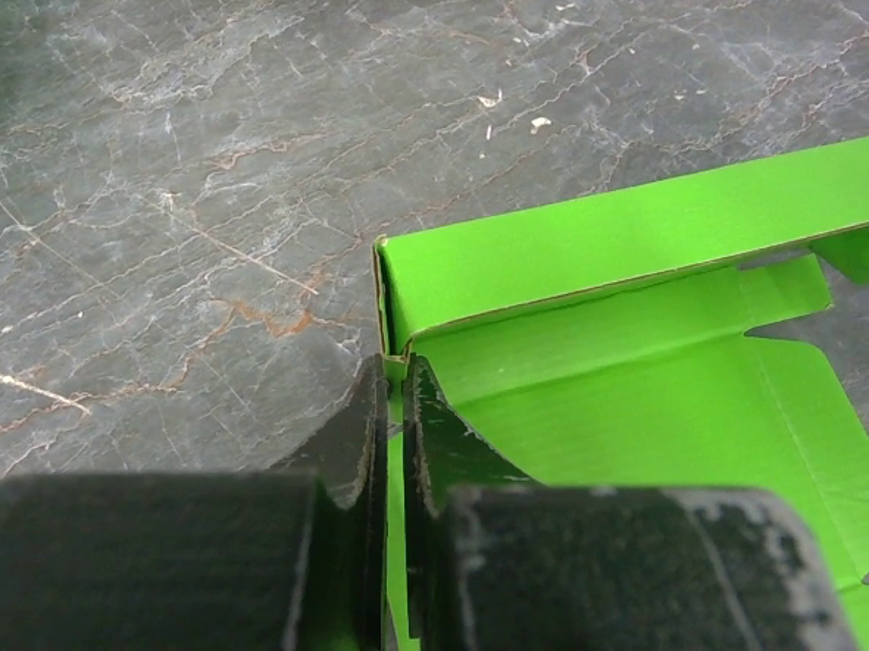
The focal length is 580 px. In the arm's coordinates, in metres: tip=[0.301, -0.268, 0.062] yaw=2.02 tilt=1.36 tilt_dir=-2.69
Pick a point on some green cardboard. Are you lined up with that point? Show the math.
Green cardboard: pixel (580, 326)
Where the gripper would land if lowered straight down: (398, 375)
Offset right in the picture ~ 0.059 m
Offset up in the picture ~ 0.028 m
Picture right, in the arm's axes = (cos(yaw), sin(yaw)) = (cos(2.02), sin(2.02)) = (-0.434, 0.901)
Picture up, in the arm's axes = (-sin(yaw), cos(yaw)) = (-0.901, -0.434)
Move = offset right * picture right + offset up * picture up = 0.059 * (-0.434, 0.901) + 0.028 * (-0.901, -0.434) = (-0.051, 0.041) m
Goal = tip + move = (0.301, -0.268) + (-0.051, 0.041) = (0.250, -0.227) m
Distance to move = sqrt((-0.051)**2 + 0.041**2) = 0.065 m
Lined up (within 0.02 m)? 0.065 >= 0.02, so no
